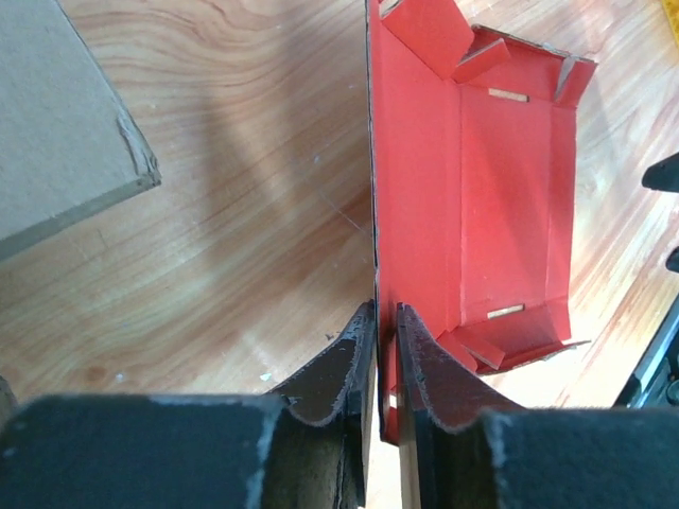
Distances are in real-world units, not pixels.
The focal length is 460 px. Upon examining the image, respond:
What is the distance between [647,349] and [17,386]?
0.442 metres

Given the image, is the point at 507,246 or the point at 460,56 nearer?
the point at 460,56

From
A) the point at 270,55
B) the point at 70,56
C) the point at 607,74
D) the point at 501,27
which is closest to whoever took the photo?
the point at 70,56

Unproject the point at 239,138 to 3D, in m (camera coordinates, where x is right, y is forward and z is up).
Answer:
(-0.036, 0.171, 0.042)

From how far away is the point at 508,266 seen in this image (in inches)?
10.01

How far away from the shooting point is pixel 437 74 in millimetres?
213

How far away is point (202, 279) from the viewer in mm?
169

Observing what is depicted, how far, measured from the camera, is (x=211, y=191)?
0.551 feet

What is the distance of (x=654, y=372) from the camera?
385mm

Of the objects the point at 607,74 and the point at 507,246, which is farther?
the point at 607,74

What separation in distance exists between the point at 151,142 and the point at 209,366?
3.16 inches

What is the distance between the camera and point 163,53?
0.512 ft

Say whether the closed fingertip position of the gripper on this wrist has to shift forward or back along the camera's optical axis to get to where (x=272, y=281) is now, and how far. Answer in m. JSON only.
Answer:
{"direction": "forward", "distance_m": 0.034}

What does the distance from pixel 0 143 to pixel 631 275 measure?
1.278 ft

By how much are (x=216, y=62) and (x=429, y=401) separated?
0.463ft

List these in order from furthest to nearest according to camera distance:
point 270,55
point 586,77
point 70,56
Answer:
point 586,77 > point 270,55 > point 70,56

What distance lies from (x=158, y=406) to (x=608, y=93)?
1.173ft

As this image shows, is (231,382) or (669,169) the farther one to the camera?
(669,169)

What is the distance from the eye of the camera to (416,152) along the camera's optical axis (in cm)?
20.2

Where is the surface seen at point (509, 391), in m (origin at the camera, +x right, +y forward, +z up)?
(0.104, 0.270, -0.084)

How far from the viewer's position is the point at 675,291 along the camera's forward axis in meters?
0.392

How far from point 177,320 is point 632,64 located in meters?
0.355

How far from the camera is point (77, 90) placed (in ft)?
0.355

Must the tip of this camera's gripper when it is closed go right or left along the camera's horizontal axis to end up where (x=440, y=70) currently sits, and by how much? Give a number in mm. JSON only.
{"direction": "right", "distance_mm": 32}

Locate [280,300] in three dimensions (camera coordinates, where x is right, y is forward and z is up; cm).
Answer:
(-2.3, 18.5, -1.8)

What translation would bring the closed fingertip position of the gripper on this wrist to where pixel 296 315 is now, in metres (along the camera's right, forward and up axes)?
(-0.032, 0.041, -0.006)

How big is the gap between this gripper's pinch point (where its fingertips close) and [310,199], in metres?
0.063
